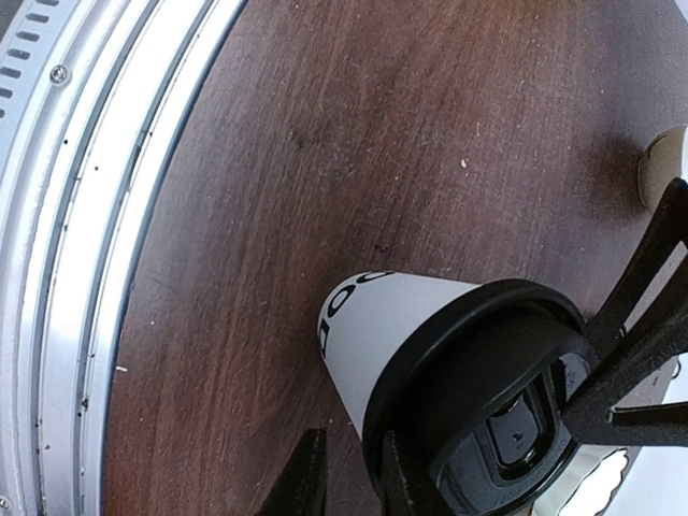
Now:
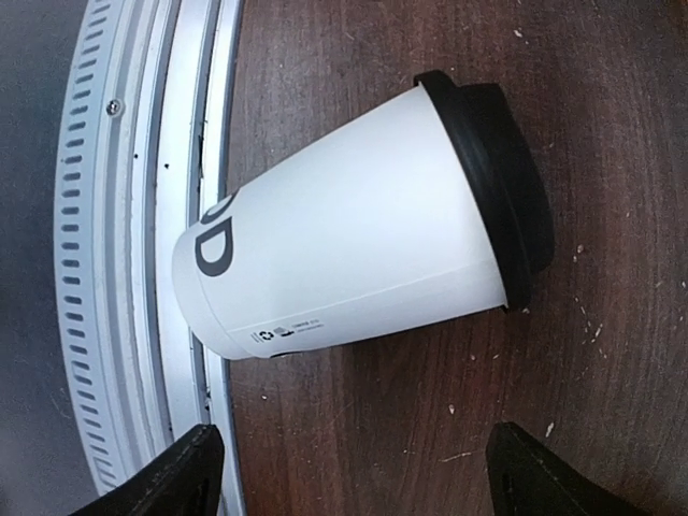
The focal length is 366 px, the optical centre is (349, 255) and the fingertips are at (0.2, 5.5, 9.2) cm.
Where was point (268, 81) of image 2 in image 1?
[228, 121]
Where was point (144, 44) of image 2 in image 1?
[117, 14]
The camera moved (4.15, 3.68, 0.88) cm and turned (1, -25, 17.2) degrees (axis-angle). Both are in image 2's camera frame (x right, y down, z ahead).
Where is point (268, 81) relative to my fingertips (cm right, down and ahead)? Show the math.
In image 1: (228, 121)
Lens distortion: noticeable, but triangulation still works here
With the camera's turn undone = (228, 121) rotated by (-1, 25, -17.2) degrees = (359, 152)
Parallax in x = 359 - 268 = 91 px
Pixels from centre = 359 - 349 = 10 px
Depth = (focal length * move right - pixels from centre * move ahead) / parallax = (366 * 4.15 - 10 * 0.88) / 91 = (1518.9 - 8.8) / 91 = 1510.1 / 91 = 16.6 cm
Right of the camera ≈ -4.1 cm
Down from the camera ≈ -8.7 cm
From the fingertips = (right, down, depth) - fingertips = (-4.1, -8.7, 16.6) - (0.2, 5.5, 9.2) = (-4.3, -14.2, 7.4) cm
Would closing now pinch that exact spot? no
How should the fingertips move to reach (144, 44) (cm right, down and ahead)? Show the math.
In image 1: (117, 14)
Lens distortion: too large to triangulate
Depth ≈ 17.3 cm
Right of the camera ≈ -12.5 cm
Down from the camera ≈ -12.9 cm
From the fingertips = (right, down, depth) - fingertips = (-12.5, -12.9, 17.3) - (0.2, 5.5, 9.2) = (-12.7, -18.4, 8.1) cm
Would closing now pinch that exact spot? no
